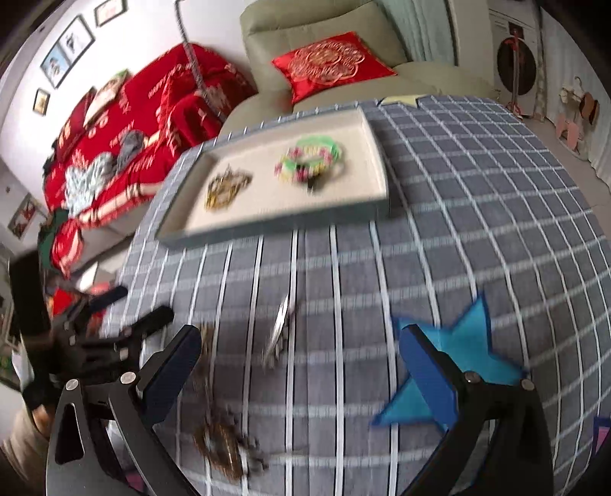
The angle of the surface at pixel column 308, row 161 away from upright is 86°.
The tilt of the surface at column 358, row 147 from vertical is 89°.
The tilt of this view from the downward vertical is 38°.
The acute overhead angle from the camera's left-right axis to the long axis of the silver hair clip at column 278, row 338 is 71°.
